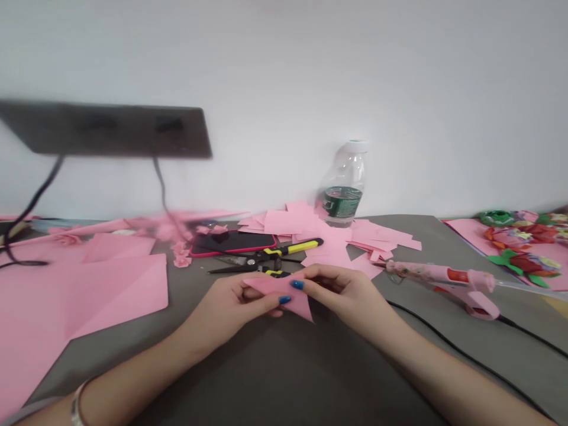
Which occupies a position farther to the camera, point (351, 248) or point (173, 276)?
point (351, 248)

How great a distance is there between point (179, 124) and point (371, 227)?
16.22 inches

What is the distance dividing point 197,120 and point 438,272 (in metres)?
0.40

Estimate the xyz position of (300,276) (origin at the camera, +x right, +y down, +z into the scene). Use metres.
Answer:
(0.019, 0.099, 0.216)

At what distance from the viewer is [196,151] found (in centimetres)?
27.0

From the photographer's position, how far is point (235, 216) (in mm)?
398

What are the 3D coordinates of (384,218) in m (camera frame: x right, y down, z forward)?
(0.233, 0.017, 0.445)

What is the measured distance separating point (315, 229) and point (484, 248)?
1.112 feet

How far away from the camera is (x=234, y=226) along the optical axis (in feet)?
1.33

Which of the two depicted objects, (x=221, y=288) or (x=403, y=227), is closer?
(x=221, y=288)

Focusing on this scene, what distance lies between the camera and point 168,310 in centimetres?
22.8

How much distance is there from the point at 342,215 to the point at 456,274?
171 millimetres

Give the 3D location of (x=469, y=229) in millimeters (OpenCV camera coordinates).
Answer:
(409, 50, 435)

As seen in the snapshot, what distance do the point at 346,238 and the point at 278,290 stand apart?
0.19 metres

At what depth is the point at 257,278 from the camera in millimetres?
210

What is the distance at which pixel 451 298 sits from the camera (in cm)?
27.0

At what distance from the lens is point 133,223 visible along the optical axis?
1.076 feet

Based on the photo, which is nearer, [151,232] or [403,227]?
[151,232]

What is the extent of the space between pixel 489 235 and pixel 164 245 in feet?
2.09

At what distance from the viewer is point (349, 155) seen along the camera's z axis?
0.28 meters

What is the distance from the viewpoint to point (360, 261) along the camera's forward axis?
0.32 metres

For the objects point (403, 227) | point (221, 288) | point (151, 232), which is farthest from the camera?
point (403, 227)

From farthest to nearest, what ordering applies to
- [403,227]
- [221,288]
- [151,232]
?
[403,227] > [151,232] > [221,288]
